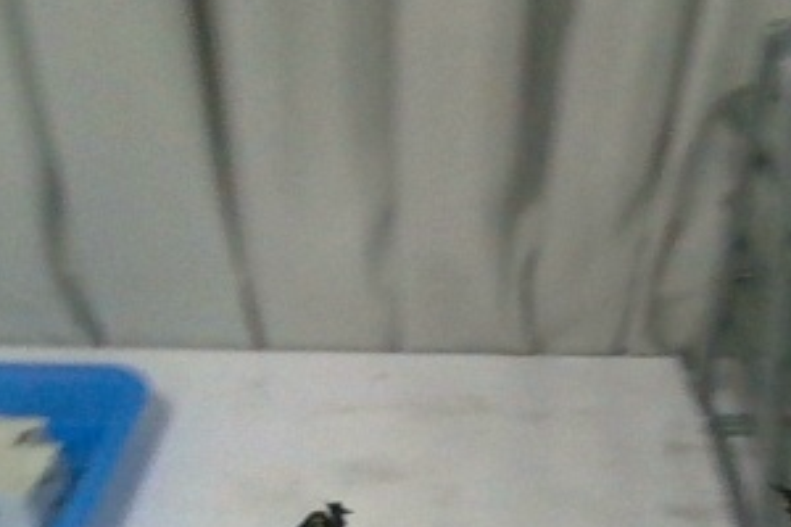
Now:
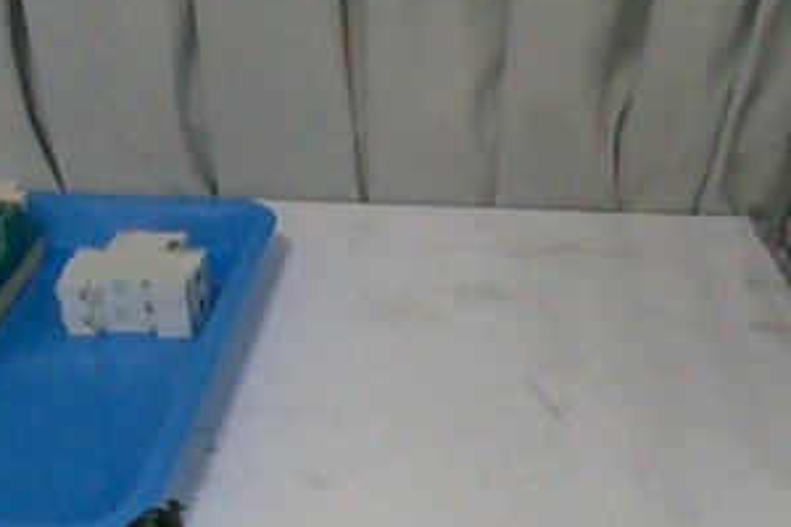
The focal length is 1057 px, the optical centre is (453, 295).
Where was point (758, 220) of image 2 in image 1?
[686, 363]
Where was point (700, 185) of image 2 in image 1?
[621, 327]
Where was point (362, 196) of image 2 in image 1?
[257, 342]
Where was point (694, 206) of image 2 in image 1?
[618, 347]
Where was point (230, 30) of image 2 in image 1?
[93, 184]
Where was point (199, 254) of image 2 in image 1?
[51, 448]
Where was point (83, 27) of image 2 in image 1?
out of view
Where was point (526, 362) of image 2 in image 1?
out of view
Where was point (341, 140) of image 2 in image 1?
[227, 291]
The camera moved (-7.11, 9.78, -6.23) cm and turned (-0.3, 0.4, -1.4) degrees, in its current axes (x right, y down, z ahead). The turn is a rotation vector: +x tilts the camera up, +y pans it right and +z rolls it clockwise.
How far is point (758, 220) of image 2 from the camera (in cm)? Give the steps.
Same point in image 1: (686, 363)
Lens distortion: small
With the camera's turn undone = (686, 363) rotated by (0.3, -0.4, 1.4) degrees = (677, 363)
Parallax in y = 363 - 220 = 143 px
Pixels from centre = 363 - 295 = 68 px
Depth = (focal length * move down - pixels from centre * move ahead) / parallax = (1057 * 9.78 - 68 * (-6.23)) / 143 = (10337.46 - (-423.64)) / 143 = 10761.1 / 143 = 75.3 cm
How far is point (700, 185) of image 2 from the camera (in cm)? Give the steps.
Same point in image 1: (621, 327)
Lens distortion: small
With the camera's turn undone = (621, 327) rotated by (0.3, -0.4, 1.4) degrees = (613, 325)
Parallax in y = 325 - 185 = 140 px
Pixels from centre = 325 - 295 = 30 px
Depth = (focal length * move down - pixels from centre * move ahead) / parallax = (1057 * 9.78 - 30 * (-6.23)) / 140 = (10337.46 - (-186.9)) / 140 = 10524.36 / 140 = 75.2 cm
